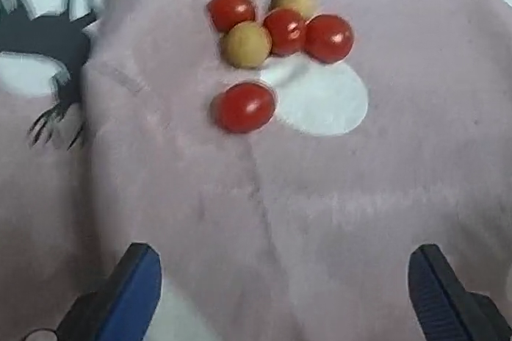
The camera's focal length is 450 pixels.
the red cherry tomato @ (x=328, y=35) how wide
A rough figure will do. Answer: 3 cm
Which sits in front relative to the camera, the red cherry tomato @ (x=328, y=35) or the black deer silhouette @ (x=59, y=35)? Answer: I'd say the black deer silhouette.
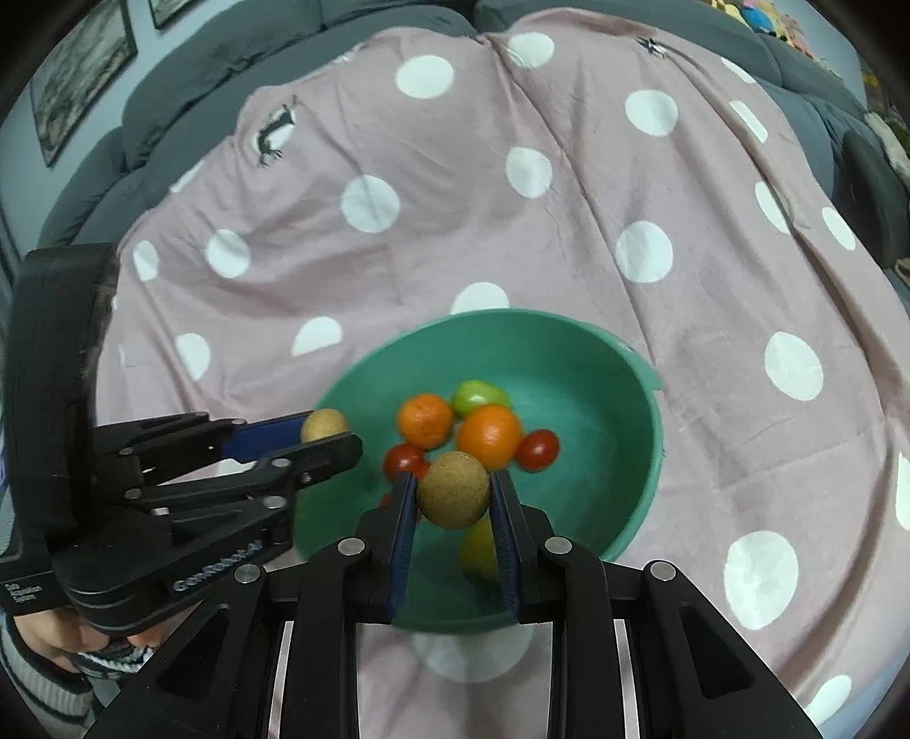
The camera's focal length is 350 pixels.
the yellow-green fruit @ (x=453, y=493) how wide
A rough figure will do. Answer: 2 cm
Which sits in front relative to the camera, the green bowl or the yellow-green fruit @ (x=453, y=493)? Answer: I'd say the yellow-green fruit.
